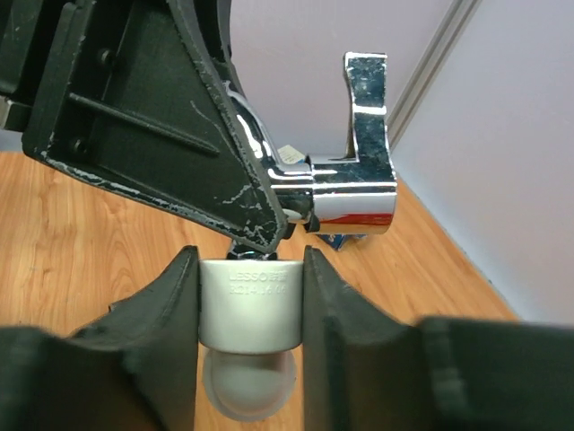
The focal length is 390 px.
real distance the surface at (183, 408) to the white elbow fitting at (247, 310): 3.2 cm
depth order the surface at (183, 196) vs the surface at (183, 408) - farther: the surface at (183, 196)
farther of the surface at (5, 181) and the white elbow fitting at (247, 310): the surface at (5, 181)
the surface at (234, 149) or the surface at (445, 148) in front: the surface at (234, 149)
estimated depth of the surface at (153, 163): 12.5 cm
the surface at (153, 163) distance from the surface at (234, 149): 2.8 cm
